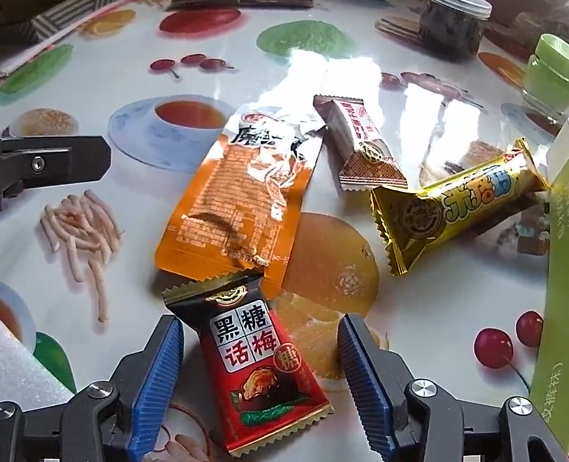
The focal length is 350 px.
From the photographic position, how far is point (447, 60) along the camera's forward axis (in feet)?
0.870

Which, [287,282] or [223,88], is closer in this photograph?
[287,282]

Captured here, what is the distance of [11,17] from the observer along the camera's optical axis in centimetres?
37.8

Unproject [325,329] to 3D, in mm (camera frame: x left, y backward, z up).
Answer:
(-16, -128, -37)

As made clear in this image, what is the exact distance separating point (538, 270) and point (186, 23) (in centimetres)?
35.3

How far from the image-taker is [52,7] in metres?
0.318

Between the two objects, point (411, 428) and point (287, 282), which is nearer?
point (411, 428)

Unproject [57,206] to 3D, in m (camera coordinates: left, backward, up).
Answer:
(0.122, -0.158, 0.013)

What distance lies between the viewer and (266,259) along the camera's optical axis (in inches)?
5.41

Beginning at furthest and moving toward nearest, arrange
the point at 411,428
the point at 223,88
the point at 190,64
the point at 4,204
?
1. the point at 190,64
2. the point at 223,88
3. the point at 4,204
4. the point at 411,428

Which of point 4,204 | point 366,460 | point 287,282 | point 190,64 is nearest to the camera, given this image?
point 366,460

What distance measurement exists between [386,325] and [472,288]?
1.84 inches

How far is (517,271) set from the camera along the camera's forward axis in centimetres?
14.2

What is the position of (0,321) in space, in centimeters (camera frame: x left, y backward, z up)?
(13.1, -11.6, -4.3)

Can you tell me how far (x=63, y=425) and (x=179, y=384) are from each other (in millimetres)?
60

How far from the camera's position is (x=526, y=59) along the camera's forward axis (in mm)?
307

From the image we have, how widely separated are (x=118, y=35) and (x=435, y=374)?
0.382 meters

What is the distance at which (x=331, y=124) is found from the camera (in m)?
0.184

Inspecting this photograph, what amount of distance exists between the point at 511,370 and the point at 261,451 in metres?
0.107

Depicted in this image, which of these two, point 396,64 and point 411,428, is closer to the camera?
point 411,428

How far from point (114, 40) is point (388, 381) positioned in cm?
36.0

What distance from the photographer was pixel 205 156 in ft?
0.583

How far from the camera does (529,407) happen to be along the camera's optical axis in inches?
2.43
